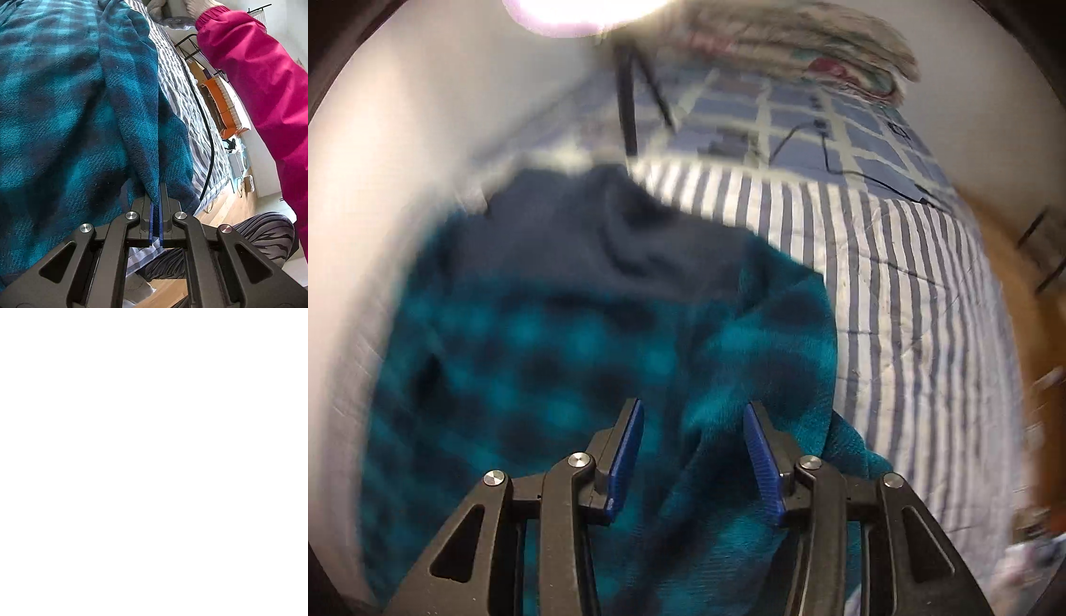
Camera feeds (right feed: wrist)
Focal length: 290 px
(1) Say the depth of point [847, 490]. Measure in metres. No need to be exact.
Solution: 0.07 m
(2) need distance the striped bedcover at pixel [899, 293] to point [717, 311]
Measure in metres. No need to be exact.
Solution: 0.16 m
(3) What's the front-to-back distance from the striped bedcover at pixel [899, 293] to the tripod at pixel [625, 95], relative to the camera (metres)? No need to be exact.
Solution: 0.08 m
(4) Which has the larger depth value, point [542, 441] or point [684, 171]?
Solution: point [684, 171]
(5) For this image, determine the depth of point [505, 414]. Measure in metres. No need to be exact.
Solution: 0.17 m
